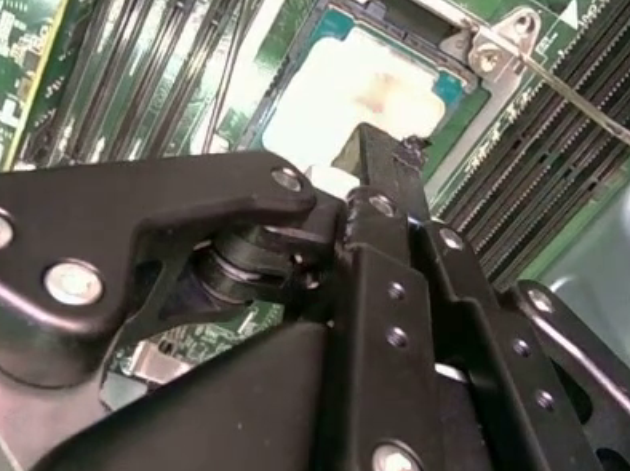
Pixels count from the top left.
Operator: How far off is the point at (584, 126) from whoever took this picture?
A) 18.4 inches B) 7.4 inches C) 28.9 inches D) 11.7 inches
Robot: B
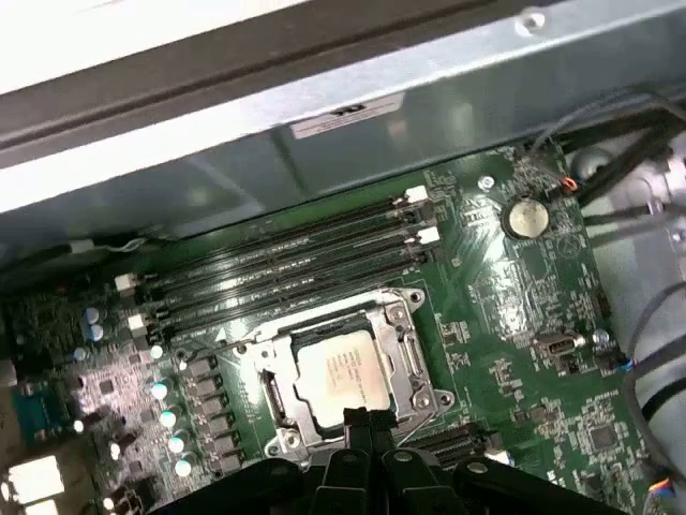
Operator: How far off is the point at (382, 386) from whoever took this picture?
A) 8.4 inches B) 13.2 inches
Robot: A
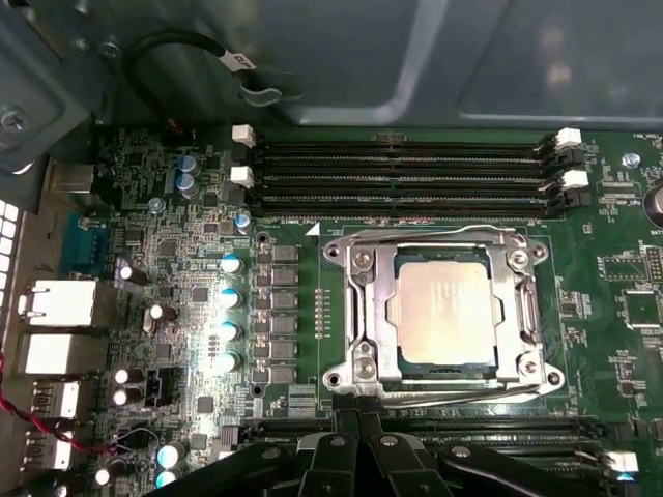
Operator: How far off is the point at (201, 266) from whoever took this picture?
A) 4.2 inches B) 1.4 inches C) 7.2 inches D) 2.5 inches
Robot: C
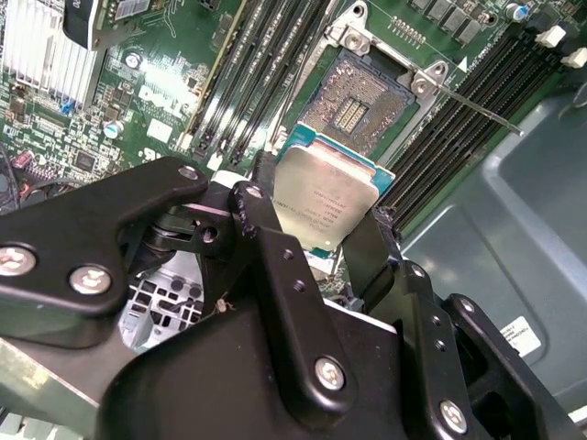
Operator: How far off is the point at (389, 87) from whoever took this picture?
A) 8.1 inches B) 4.7 inches C) 13.7 inches
Robot: A
